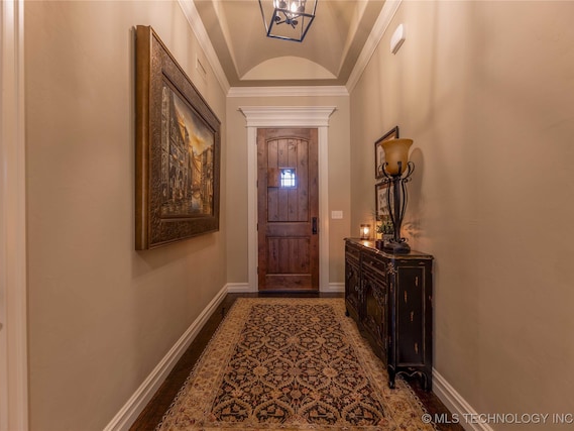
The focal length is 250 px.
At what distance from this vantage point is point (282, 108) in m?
3.83

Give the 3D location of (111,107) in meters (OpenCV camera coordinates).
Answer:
(-0.92, -0.56, 1.28)

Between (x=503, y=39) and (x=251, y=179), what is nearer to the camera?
(x=503, y=39)

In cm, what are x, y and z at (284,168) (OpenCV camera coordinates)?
(-3, -74, 389)

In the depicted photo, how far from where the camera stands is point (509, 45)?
3.72ft

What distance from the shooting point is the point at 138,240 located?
1449mm

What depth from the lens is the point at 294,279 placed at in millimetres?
3901

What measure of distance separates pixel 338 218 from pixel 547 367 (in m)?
2.93

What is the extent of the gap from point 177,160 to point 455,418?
2424mm

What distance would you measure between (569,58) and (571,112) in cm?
20

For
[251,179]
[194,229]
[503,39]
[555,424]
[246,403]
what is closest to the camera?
[555,424]

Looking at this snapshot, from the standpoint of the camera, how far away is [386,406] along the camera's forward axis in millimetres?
1553

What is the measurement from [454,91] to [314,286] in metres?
3.07

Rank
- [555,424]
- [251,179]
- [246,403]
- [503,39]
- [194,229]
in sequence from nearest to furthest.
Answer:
1. [555,424]
2. [503,39]
3. [246,403]
4. [194,229]
5. [251,179]

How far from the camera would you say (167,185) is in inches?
67.4

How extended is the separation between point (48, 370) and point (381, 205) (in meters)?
2.62

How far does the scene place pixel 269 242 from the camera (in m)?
3.92

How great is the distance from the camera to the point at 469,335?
54.5 inches

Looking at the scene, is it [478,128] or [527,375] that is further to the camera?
[478,128]

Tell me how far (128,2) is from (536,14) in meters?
2.00

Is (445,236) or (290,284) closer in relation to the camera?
(445,236)

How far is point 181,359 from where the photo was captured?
205 centimetres

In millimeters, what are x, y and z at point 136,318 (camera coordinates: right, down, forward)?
(-913, 624, 1492)
